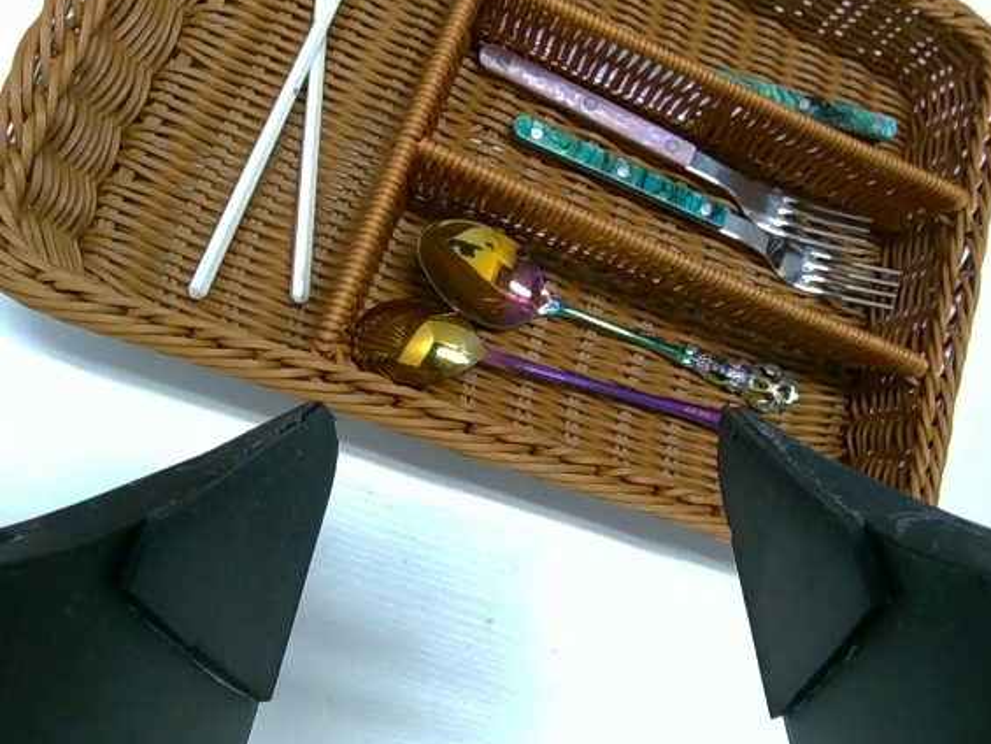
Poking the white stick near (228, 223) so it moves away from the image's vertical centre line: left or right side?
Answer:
right
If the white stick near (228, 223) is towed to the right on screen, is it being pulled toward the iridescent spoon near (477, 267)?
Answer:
yes
